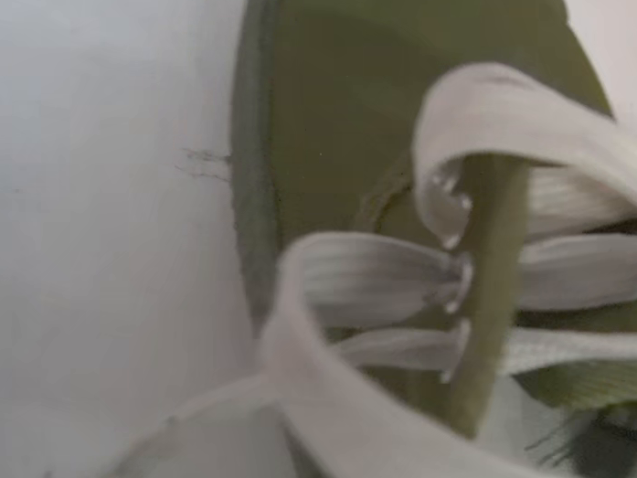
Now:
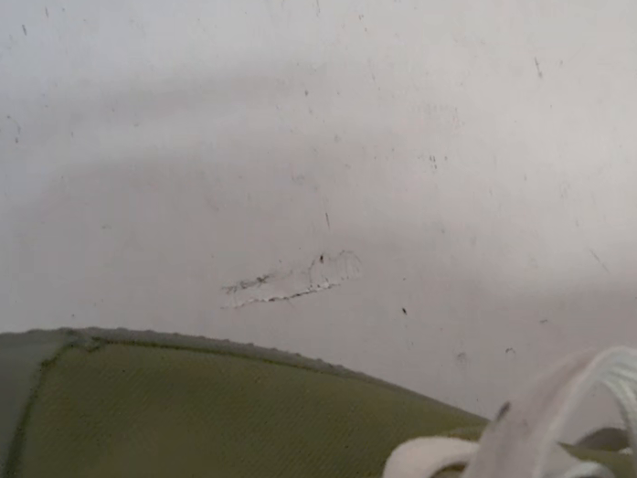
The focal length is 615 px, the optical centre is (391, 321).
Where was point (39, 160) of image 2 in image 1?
out of view
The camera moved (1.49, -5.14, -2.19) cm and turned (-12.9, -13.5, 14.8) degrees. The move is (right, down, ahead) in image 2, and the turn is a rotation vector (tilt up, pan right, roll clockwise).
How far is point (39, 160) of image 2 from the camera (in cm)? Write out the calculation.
In image 1: out of view, so can't triangulate
Estimated depth ~ 16.8 cm
